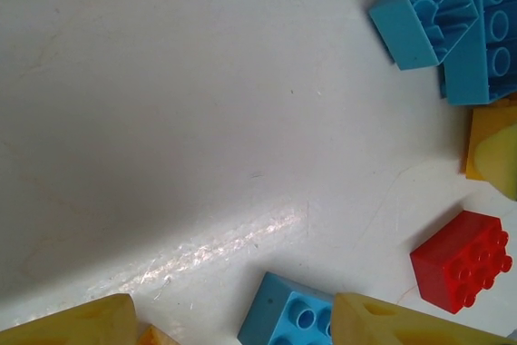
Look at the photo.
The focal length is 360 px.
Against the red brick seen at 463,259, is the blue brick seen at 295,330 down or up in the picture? down
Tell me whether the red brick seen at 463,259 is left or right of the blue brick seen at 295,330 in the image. right
